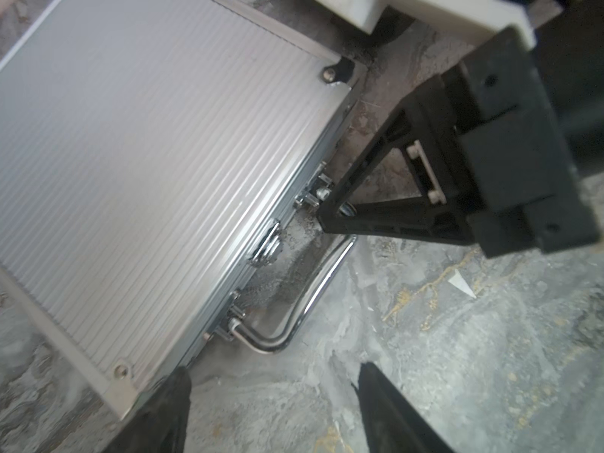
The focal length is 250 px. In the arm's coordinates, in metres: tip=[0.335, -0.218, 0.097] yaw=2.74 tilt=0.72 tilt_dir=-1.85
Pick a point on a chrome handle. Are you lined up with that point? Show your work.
Chrome handle: pixel (264, 345)
Going straight down, the gripper lands at: (288, 340)
Gap right in the image ≈ -0.015 m
Gap up in the image ≈ -0.002 m
Image right, in the arm's axes = (cos(yaw), sin(yaw)) = (cos(2.74), sin(2.74)) = (-0.920, 0.391)
Image up, in the arm's axes = (-sin(yaw), cos(yaw)) = (-0.391, -0.920)
Move = gap right * image right + gap up * image up = -0.015 * (-0.920, 0.391) + (-0.002) * (-0.391, -0.920) = (0.015, -0.004) m
Target = tip + move = (0.335, -0.218) + (0.015, -0.004) = (0.350, -0.222) m
Length of the move = sqrt(0.015^2 + (-0.004)^2) = 0.016 m
Lined up (within 0.02 m)? 0.016 < 0.02, so yes
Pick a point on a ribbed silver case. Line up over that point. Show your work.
Ribbed silver case: pixel (149, 129)
Going straight down, the gripper lands at: (288, 340)
Gap right in the image ≈ -0.079 m
Gap up in the image ≈ 0.121 m
Image right, in the arm's axes = (cos(yaw), sin(yaw)) = (cos(2.74), sin(2.74)) = (-0.920, 0.391)
Image up, in the arm's axes = (-sin(yaw), cos(yaw)) = (-0.391, -0.920)
Move = gap right * image right + gap up * image up = -0.079 * (-0.920, 0.391) + 0.121 * (-0.391, -0.920) = (0.025, -0.142) m
Target = tip + move = (0.335, -0.218) + (0.025, -0.142) = (0.360, -0.360) m
Length of the move = sqrt(0.025^2 + (-0.142)^2) = 0.144 m
Already lined up (within 0.02 m)? 0.144 >= 0.02, so no
